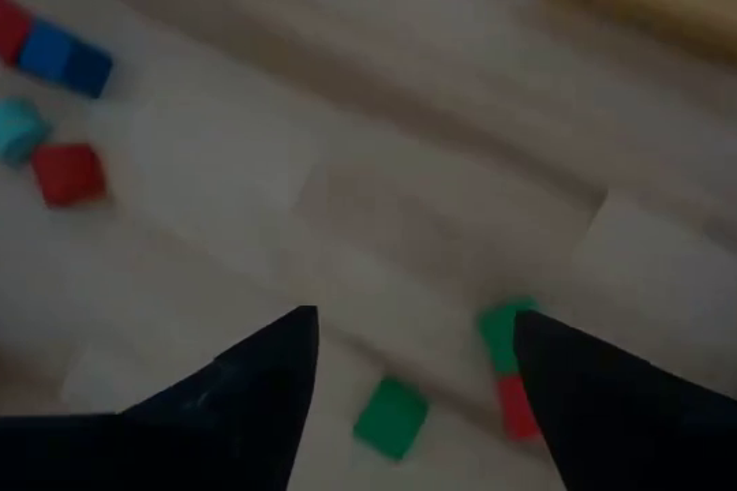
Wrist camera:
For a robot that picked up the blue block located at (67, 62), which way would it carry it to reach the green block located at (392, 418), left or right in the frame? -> Right.
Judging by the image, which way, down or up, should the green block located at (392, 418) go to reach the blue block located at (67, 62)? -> Up.
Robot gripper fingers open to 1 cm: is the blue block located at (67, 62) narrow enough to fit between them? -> No.
